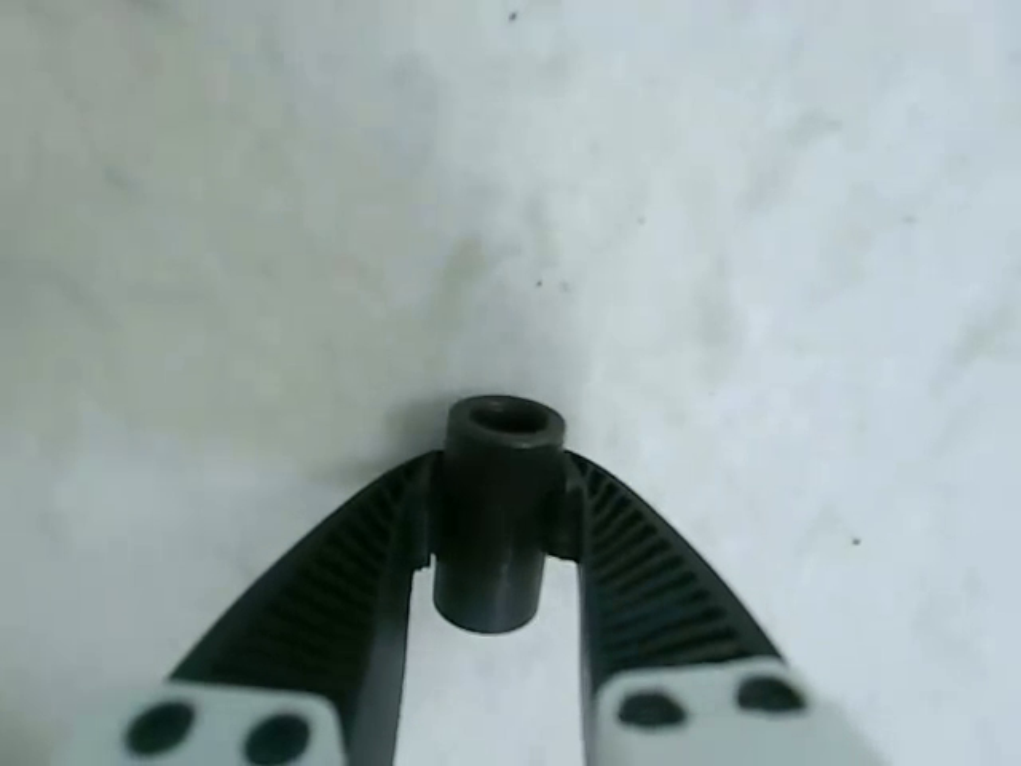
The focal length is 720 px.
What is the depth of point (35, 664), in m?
0.156
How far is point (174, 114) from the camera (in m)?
0.119
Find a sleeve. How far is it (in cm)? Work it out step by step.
Position in the image: (503, 513)
Endpoints: (474, 631), (516, 397)
Span in pixels = sqrt((516 - 474)**2 + (631 - 397)**2) = 238 px
Actual span ~ 4.3 cm
Depth = focal length * actual span / span in pixels = 720 * 4.3 / 238 = 13.0 cm
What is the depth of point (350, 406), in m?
0.139
